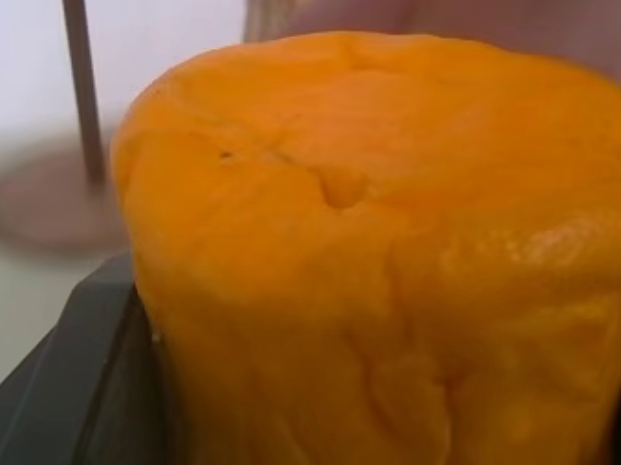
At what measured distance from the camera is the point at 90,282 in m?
0.078

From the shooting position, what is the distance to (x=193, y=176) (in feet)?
0.223

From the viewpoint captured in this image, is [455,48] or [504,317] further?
[455,48]

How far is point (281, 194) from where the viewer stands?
0.209ft

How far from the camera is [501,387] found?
0.063m

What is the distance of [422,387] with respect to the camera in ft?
0.205

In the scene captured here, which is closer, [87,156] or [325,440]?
[325,440]

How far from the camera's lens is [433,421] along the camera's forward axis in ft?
0.211

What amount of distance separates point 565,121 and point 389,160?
19 millimetres

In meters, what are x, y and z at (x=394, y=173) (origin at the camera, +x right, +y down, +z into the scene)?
(0.007, -0.005, 0.065)

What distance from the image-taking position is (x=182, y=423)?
0.077m

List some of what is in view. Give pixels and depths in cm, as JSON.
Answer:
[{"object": "fruit", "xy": [400, 332], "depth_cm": 6.0}]

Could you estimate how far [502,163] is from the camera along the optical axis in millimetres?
65

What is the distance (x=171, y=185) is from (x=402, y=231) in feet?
0.075

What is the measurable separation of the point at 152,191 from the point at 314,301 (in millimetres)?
21

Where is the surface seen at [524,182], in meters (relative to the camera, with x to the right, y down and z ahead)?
(0.019, -0.004, 0.063)

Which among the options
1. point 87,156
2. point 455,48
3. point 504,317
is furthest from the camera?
point 87,156

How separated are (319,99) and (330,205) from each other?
0.059 ft
